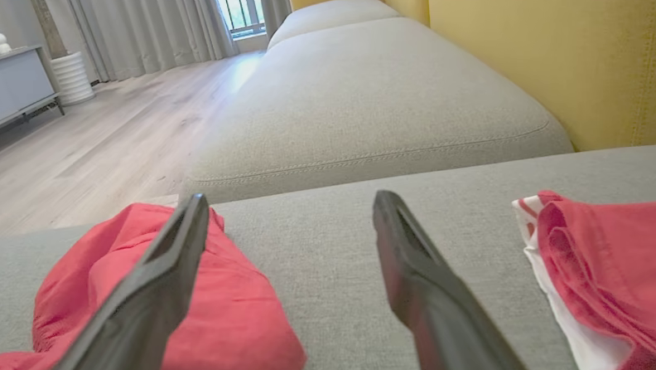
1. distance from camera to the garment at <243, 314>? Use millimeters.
Its depth is about 190 millimeters.
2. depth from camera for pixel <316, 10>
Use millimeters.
That's 2153 millimeters.
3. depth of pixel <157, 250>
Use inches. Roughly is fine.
Close to 3 inches.
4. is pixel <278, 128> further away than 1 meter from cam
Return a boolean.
False
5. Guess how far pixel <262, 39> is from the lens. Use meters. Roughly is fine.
The camera is 3.54 meters from pixel <262, 39>.
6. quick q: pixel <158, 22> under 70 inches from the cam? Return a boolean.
False
